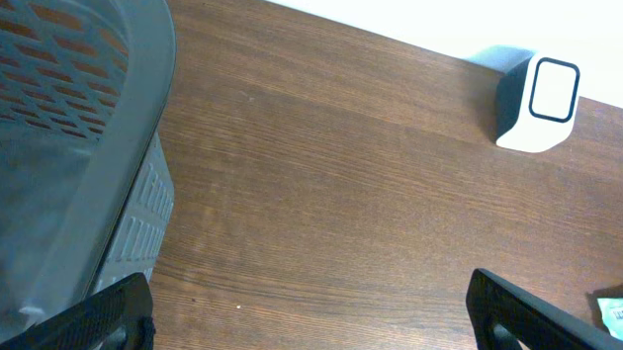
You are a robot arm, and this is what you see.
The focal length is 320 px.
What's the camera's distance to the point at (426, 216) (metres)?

0.450

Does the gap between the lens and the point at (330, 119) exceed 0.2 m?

yes

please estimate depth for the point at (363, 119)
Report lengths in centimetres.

47.1

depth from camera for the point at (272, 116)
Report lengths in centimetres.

44.4

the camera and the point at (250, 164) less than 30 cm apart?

no

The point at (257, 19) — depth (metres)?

0.479

